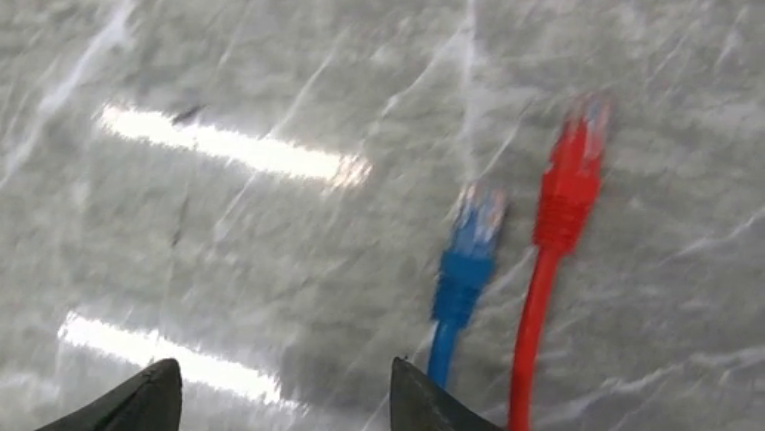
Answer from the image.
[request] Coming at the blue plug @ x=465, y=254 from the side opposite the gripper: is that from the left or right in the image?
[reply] Right
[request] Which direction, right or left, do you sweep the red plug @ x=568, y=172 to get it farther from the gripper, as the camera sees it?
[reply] Right
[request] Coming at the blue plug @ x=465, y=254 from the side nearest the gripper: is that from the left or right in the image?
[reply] Left
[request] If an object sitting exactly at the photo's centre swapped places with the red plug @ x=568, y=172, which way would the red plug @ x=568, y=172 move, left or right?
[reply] Left
